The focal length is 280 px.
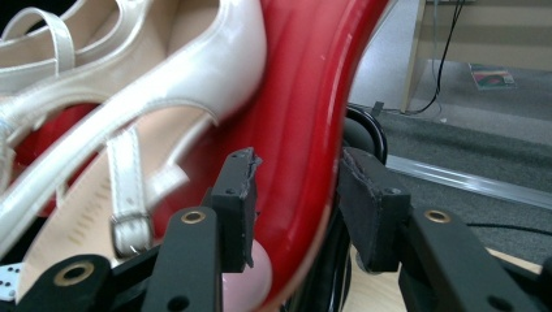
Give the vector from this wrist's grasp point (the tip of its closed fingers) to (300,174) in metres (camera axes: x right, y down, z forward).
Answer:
(0.004, 0.003, 0.030)

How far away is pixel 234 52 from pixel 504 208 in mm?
1373

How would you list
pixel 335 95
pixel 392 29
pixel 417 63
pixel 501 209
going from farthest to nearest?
pixel 392 29 → pixel 417 63 → pixel 501 209 → pixel 335 95

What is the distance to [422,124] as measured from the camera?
4.941ft

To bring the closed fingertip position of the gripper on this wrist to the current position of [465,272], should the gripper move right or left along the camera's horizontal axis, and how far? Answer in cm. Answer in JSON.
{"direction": "right", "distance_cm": 2.7}

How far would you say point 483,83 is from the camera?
163.5cm

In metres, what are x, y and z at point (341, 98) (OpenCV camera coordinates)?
(0.034, -0.029, 0.143)

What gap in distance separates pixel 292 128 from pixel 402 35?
238.3cm

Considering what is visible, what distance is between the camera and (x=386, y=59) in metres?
1.985

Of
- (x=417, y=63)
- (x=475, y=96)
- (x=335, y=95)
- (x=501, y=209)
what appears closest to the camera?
(x=335, y=95)

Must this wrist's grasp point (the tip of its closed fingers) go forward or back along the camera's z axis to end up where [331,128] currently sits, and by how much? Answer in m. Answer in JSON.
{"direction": "forward", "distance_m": 0.026}

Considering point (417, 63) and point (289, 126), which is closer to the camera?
point (289, 126)

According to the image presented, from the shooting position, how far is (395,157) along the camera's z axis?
1.381 m

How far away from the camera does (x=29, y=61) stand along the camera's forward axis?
19.9 centimetres

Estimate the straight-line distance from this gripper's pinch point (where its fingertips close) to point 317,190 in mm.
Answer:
25

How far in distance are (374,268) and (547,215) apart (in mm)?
1435

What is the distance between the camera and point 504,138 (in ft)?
4.422

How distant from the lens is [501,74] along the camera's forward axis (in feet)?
5.441

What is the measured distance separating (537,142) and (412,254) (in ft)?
5.596

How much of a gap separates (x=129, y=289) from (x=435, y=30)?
58.83 inches

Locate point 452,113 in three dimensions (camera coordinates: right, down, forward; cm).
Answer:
(95.6, -22.7, 151.7)

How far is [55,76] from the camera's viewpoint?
16.2 cm

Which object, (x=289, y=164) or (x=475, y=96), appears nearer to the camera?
(x=289, y=164)

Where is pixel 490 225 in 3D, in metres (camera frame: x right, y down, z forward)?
(0.833, 0.271, 1.088)

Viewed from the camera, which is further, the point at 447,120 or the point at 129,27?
the point at 447,120

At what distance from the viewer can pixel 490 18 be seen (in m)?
1.112

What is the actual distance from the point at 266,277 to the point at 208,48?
117 mm
